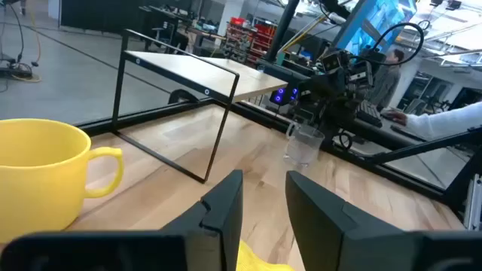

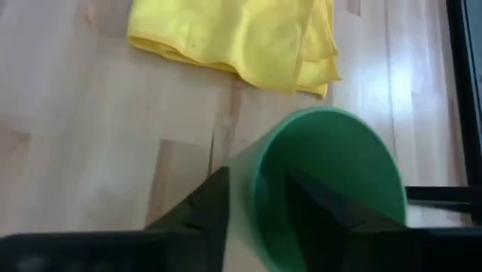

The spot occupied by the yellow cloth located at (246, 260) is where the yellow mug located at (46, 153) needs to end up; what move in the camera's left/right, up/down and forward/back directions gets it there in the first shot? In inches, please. 8.4in to the right, 5.0in down, 1.2in forward
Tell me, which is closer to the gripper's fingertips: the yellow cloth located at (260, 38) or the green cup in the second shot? the green cup
